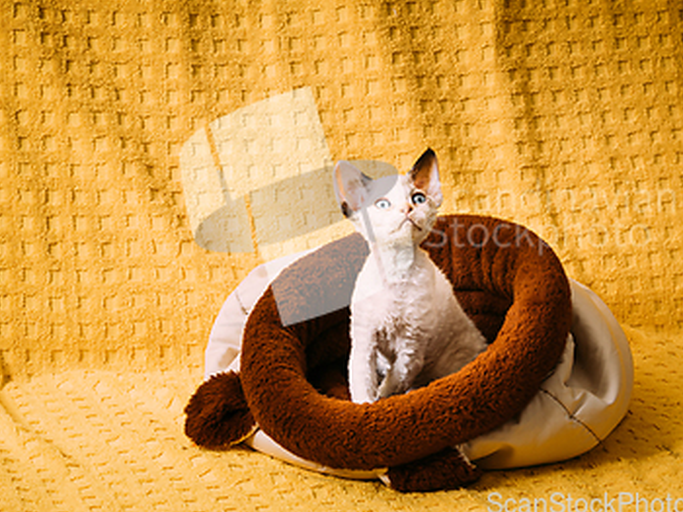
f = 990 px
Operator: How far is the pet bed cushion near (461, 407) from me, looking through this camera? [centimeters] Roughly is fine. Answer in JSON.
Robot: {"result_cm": 91}
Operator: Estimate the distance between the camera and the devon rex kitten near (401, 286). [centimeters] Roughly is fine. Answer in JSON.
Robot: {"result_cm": 94}
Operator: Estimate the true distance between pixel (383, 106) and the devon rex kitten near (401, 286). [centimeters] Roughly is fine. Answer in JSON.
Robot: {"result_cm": 41}
